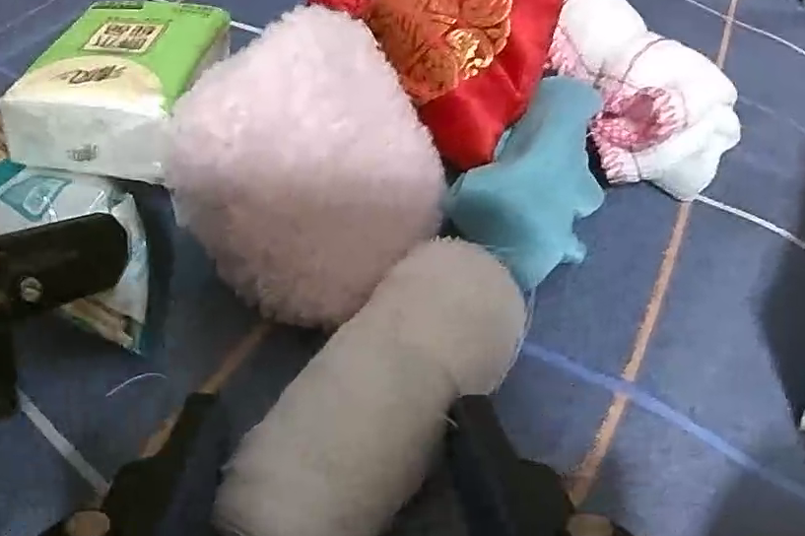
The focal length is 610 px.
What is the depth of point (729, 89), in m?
0.159
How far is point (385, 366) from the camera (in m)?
0.115
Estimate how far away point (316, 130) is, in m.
0.136
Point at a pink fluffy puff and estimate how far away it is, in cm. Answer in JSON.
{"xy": [306, 173], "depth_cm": 13.6}
